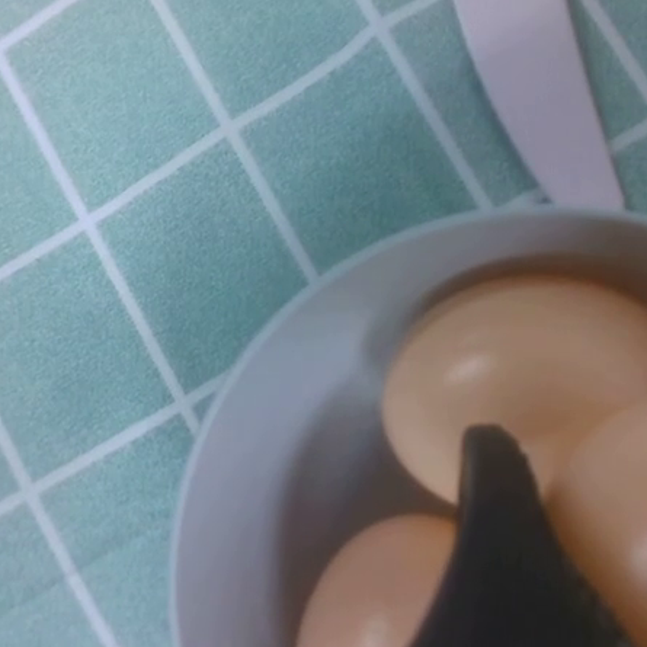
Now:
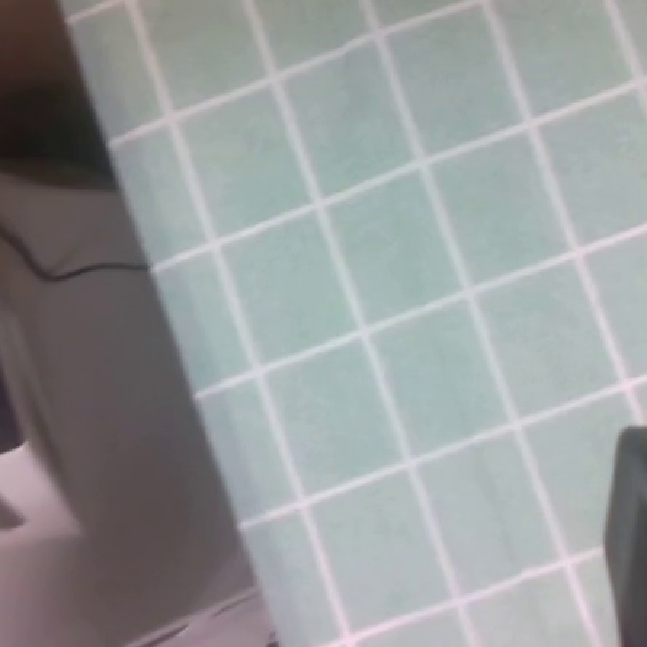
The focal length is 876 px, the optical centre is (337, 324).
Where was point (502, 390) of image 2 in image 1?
out of view
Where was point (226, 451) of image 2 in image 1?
out of view
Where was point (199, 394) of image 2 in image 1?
out of view
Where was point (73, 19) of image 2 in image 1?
out of view
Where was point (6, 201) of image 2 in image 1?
out of view
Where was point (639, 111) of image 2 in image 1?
out of view
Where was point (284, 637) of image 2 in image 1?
out of view
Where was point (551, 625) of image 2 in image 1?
out of view
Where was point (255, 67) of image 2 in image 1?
out of view
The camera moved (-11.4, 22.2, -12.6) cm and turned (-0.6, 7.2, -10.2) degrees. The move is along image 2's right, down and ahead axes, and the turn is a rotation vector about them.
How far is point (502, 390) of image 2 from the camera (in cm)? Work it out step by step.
Match in image 1: out of view, so can't triangulate
Depth by eye ≈ 30.6 cm
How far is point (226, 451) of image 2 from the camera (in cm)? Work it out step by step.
Match in image 1: out of view, so can't triangulate
Depth by eye ≈ 31.1 cm
